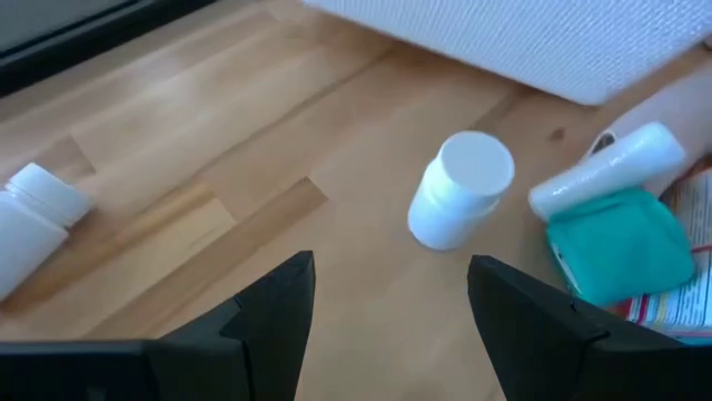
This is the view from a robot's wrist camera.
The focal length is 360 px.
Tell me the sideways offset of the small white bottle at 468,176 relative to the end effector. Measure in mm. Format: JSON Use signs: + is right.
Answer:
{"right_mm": 39}
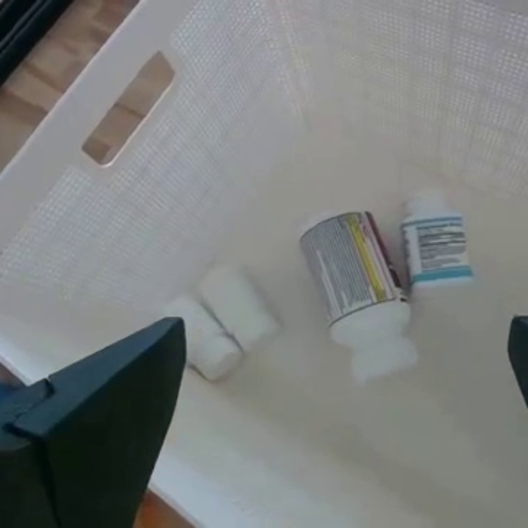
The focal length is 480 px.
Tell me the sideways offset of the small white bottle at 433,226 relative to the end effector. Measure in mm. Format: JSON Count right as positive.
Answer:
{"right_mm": 83}
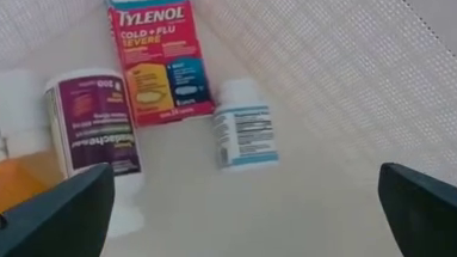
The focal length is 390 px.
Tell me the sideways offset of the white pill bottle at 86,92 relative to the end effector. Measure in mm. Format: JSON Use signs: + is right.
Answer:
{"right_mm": -116}
